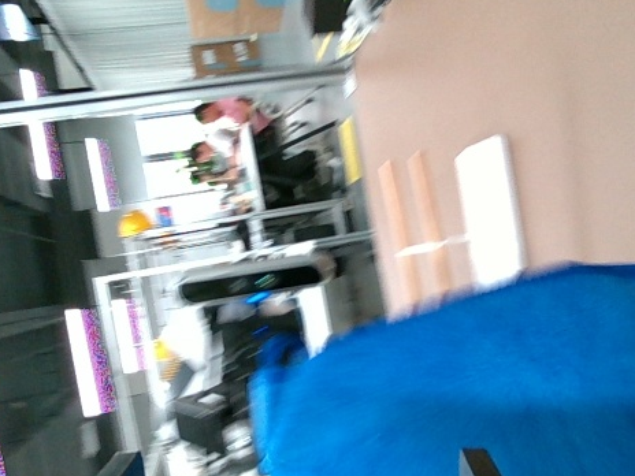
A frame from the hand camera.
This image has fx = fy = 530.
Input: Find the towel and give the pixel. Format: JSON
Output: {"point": [553, 404]}
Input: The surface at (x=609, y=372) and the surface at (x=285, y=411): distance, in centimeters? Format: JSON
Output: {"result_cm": 14.1}
